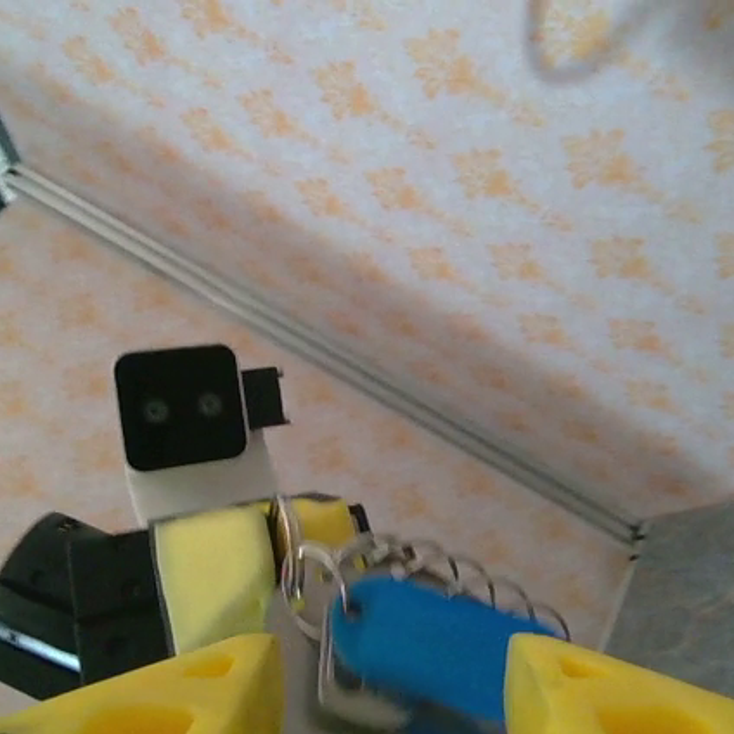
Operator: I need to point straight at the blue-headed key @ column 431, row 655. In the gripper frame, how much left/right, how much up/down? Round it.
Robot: right by 1 centimeter; down by 3 centimeters
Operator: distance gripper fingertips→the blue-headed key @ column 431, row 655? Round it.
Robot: 4 centimeters
